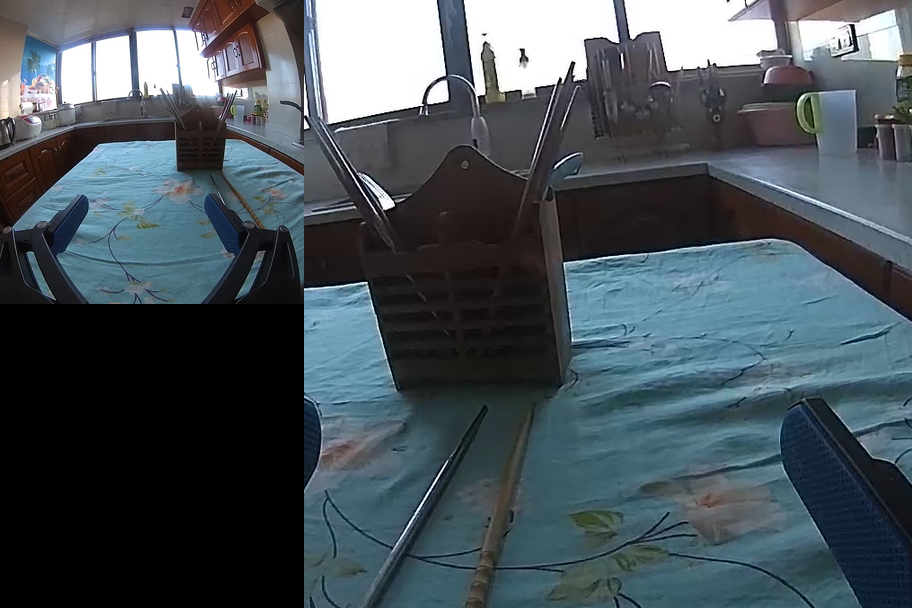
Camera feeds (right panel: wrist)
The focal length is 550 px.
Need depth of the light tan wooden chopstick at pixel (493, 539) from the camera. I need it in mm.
Around 247 mm
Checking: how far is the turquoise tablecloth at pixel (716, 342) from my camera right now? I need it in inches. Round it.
Around 18 in
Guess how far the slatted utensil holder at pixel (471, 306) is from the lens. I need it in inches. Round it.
Around 16 in
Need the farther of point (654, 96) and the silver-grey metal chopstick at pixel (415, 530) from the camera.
Point (654, 96)
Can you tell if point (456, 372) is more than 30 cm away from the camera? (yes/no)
Yes
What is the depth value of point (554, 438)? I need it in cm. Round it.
Around 34 cm
